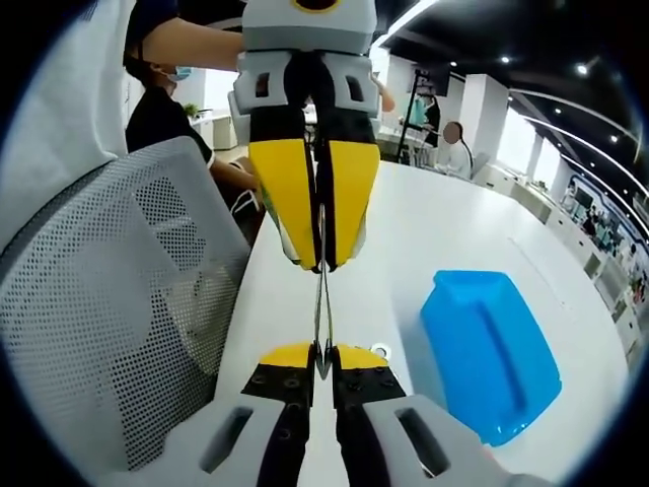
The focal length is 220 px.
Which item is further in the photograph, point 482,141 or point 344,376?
point 482,141

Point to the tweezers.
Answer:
(321, 304)

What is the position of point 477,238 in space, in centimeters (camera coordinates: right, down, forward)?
(30.9, -1.9, 36.0)

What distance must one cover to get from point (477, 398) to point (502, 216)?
0.661 metres

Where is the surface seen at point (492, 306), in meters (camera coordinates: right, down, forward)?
(0.206, 0.073, 0.200)

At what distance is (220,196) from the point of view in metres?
0.218

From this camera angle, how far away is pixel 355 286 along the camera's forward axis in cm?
22.8

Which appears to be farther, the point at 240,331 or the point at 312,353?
the point at 240,331

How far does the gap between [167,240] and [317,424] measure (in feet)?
0.666

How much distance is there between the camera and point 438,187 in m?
0.592

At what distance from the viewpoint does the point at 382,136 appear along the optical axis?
1.964 metres

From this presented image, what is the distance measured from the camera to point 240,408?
4.9cm

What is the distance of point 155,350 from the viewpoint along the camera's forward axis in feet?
0.416

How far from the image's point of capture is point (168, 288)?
0.161 meters

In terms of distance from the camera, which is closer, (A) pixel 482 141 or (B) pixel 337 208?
(B) pixel 337 208

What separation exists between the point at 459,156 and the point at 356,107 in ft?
7.825

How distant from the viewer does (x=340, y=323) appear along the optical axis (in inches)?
7.43

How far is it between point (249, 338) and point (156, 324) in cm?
9.1
